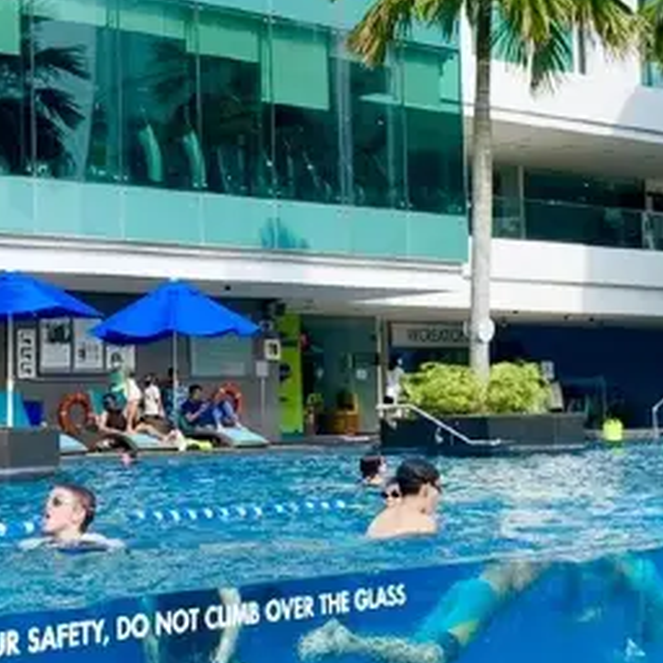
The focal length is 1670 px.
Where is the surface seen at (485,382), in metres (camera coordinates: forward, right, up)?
(23.69, 2.15, -0.70)

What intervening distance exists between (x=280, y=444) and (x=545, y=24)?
8.98 m

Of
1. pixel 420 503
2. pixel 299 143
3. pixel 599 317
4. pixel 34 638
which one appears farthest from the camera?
pixel 599 317

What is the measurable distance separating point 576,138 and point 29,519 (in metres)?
24.9

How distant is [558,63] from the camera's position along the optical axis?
24.7m

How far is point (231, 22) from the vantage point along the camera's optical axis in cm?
2698

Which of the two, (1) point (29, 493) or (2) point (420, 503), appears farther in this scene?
(1) point (29, 493)

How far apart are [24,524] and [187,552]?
9.80 feet

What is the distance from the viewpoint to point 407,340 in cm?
3657

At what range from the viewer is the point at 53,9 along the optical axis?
81.5 ft

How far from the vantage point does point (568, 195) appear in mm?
41985

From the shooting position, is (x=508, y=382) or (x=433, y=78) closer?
(x=508, y=382)

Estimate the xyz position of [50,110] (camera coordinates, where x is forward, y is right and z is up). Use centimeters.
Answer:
(2474, -421, 332)

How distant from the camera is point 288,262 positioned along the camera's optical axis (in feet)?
91.3

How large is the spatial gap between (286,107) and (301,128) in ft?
1.62

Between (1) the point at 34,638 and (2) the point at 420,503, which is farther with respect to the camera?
(2) the point at 420,503

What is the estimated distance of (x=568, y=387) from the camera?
41.3m

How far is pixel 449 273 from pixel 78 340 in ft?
23.1

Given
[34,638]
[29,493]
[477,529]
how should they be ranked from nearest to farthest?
[34,638] → [477,529] → [29,493]

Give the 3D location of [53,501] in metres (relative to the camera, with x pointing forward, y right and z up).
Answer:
(9.65, -1.61, -0.98)

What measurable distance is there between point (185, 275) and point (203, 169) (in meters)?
1.76

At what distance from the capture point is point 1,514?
14.6 m

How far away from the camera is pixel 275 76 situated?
27.7 meters
